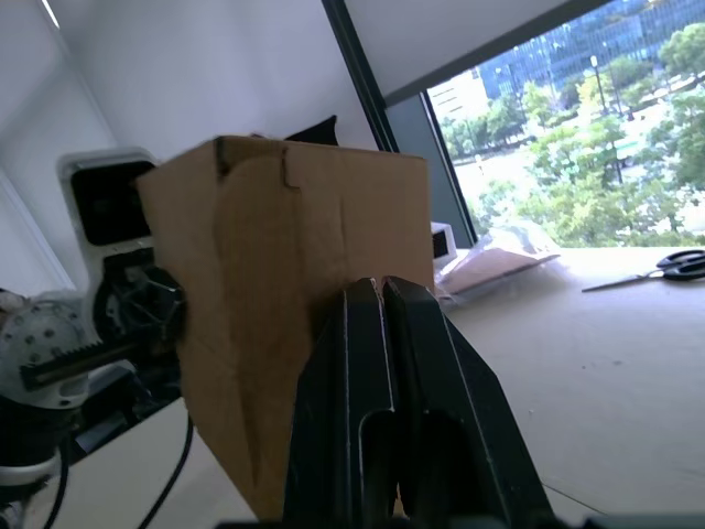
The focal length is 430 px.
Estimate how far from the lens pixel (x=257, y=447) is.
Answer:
It's about 9.8 cm away.
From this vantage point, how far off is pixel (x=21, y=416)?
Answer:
It's about 26.2 cm away.
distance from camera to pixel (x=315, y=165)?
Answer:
I'd say 9.4 cm.
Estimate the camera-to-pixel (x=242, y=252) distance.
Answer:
It's about 8.8 cm away.
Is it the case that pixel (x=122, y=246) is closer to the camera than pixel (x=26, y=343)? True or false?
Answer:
True
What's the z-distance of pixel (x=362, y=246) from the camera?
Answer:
Roughly 10.3 cm.
